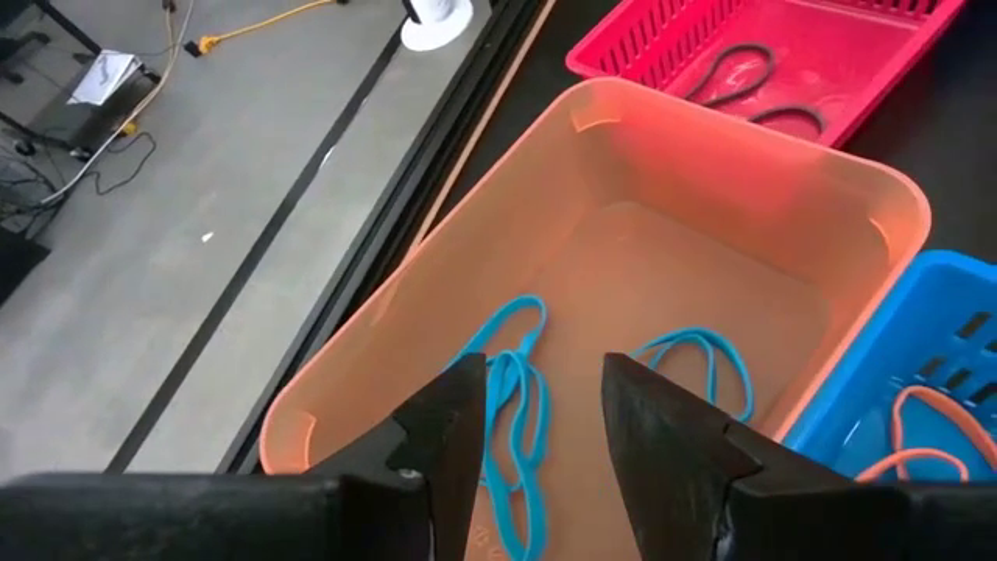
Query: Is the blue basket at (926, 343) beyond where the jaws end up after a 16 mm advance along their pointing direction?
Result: Yes.
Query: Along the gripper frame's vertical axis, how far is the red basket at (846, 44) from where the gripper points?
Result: Up 83 mm.
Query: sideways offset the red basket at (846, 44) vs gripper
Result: Right 156 mm.
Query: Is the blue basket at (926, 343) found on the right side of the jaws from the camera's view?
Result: Yes.
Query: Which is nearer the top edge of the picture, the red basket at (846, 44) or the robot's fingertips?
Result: The red basket at (846, 44).
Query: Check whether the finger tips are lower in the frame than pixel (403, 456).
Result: No.
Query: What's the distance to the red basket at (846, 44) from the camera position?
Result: 243 mm.
